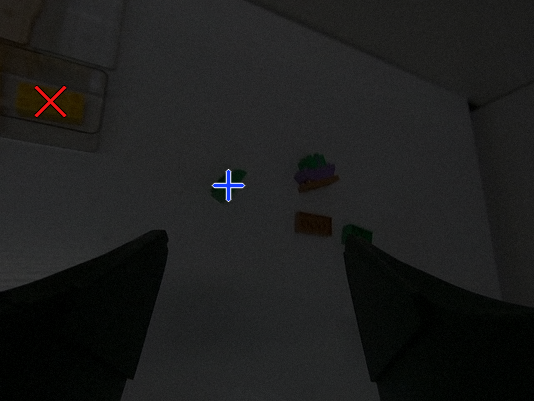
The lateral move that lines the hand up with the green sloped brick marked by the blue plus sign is 47 millimeters left.
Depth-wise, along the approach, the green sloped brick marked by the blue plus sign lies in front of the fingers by 211 millimeters.
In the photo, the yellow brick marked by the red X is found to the left of the gripper.
